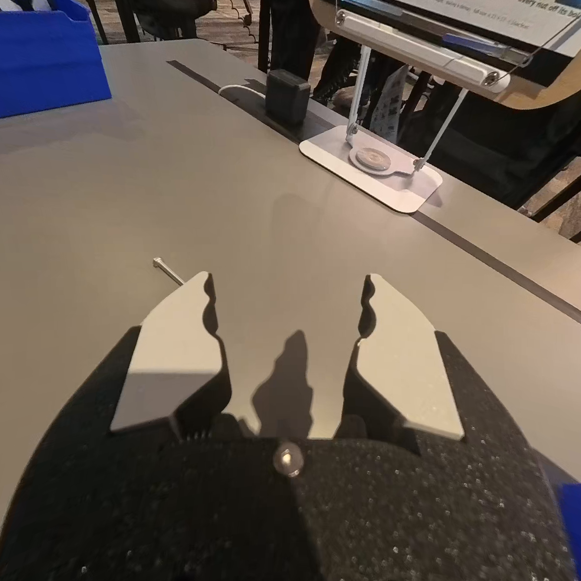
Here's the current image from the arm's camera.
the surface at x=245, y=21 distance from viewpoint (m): 3.436
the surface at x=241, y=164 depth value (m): 0.371
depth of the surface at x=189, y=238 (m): 0.278
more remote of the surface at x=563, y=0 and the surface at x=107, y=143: surface at x=107, y=143
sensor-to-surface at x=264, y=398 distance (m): 0.200
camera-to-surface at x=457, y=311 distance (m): 0.282
